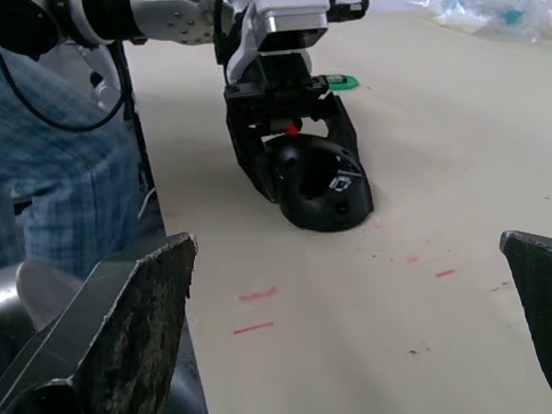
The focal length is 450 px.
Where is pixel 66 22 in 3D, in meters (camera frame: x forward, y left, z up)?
(0.354, 0.160, 0.142)

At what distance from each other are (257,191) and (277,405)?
0.17 meters

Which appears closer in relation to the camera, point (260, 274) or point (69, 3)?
point (260, 274)

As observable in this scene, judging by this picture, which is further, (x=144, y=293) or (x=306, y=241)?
(x=306, y=241)

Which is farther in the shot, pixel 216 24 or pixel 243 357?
pixel 216 24

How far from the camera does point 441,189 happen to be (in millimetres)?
315

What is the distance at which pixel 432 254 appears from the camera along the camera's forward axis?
254 mm

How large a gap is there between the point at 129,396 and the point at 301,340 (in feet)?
0.47

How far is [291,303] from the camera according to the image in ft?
0.74

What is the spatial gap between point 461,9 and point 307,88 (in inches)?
22.93

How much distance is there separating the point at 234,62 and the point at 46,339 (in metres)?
0.29

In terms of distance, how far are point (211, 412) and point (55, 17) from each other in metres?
0.32

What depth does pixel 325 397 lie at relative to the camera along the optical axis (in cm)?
17.8

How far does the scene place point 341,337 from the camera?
0.676 feet

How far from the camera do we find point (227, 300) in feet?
0.76

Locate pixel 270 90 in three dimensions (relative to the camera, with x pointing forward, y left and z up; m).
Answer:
(0.312, 0.003, 0.081)

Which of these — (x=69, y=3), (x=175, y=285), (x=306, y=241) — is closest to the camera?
(x=175, y=285)

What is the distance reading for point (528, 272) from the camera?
0.09 m

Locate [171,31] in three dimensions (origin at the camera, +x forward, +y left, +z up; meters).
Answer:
(0.364, 0.083, 0.140)

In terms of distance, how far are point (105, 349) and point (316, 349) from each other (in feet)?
0.49

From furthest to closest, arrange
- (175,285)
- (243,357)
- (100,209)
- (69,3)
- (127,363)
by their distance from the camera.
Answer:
(100,209), (69,3), (243,357), (175,285), (127,363)

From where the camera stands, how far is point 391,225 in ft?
0.92

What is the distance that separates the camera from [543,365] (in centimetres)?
8.2
